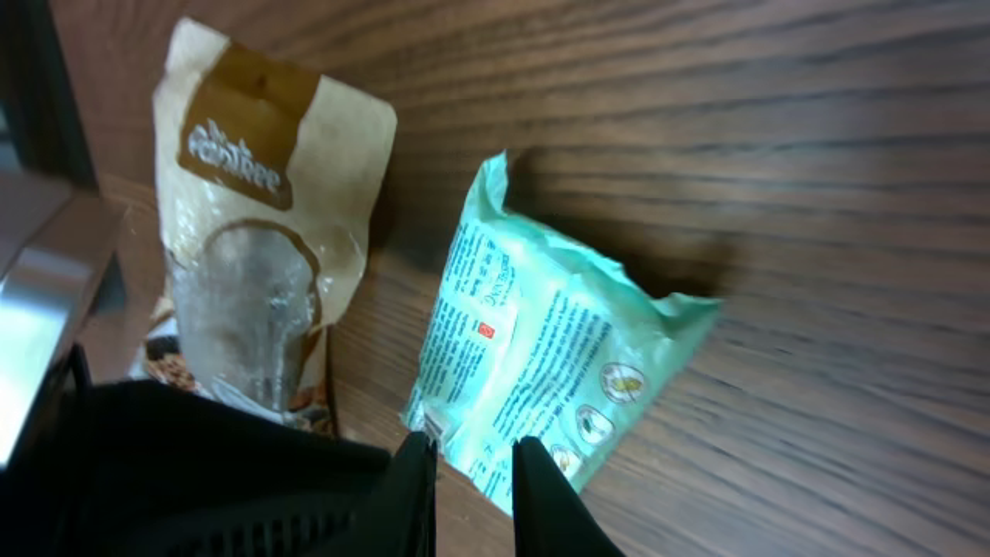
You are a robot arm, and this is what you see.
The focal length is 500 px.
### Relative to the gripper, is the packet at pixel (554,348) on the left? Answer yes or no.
no

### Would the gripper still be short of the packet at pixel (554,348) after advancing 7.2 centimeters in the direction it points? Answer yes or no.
no

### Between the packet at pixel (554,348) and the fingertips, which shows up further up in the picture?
the packet at pixel (554,348)

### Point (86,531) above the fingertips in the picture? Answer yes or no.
no

